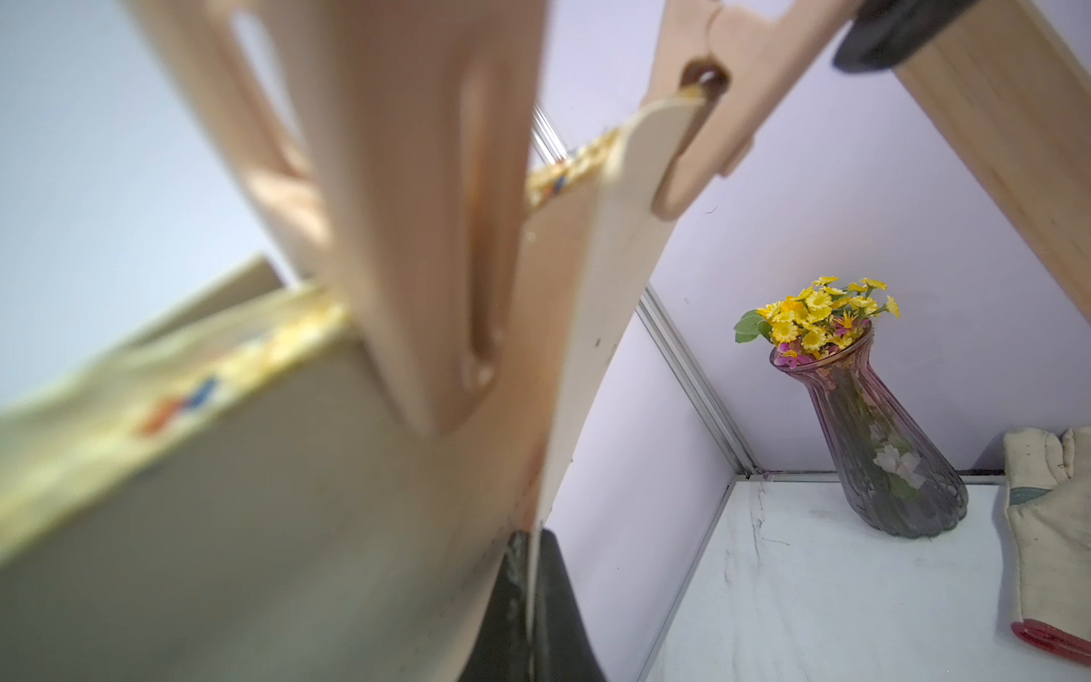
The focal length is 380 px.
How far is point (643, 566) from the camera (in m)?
0.52
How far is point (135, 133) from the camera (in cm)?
33.5
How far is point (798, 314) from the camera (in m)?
0.40
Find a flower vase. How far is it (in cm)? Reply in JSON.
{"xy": [903, 486], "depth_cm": 39.2}
